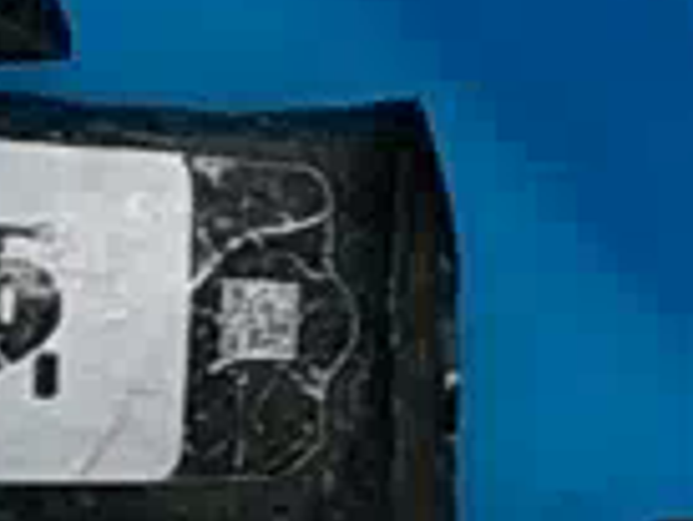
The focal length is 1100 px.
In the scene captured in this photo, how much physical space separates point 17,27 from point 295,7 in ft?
0.260

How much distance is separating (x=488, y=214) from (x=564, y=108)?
29 mm

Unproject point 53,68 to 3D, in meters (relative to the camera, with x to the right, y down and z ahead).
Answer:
(-0.056, -0.037, 0.224)

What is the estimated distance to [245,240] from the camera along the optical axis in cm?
19.5

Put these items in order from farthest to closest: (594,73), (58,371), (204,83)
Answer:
(204,83) > (594,73) > (58,371)

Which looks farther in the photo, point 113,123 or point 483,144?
point 483,144

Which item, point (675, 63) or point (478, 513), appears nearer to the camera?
point (675, 63)

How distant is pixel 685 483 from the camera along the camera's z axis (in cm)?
23.2

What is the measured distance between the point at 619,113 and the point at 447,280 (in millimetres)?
46

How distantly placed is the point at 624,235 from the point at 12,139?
0.392 feet

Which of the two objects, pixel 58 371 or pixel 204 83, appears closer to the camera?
pixel 58 371

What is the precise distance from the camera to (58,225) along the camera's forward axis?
0.608ft

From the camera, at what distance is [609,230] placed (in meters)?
0.229

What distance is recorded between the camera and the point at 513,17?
0.697ft

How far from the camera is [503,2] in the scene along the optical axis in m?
0.212

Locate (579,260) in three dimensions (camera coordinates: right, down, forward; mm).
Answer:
(51, 0, 235)

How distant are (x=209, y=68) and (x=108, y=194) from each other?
51mm

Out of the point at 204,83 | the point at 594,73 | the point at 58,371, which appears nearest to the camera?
the point at 58,371

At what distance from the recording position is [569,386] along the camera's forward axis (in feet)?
0.760

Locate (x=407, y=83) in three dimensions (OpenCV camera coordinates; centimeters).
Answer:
(1.4, -3.7, 23.6)

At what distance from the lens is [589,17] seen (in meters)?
0.199

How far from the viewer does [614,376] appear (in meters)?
0.233

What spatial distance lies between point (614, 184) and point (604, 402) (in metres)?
0.048
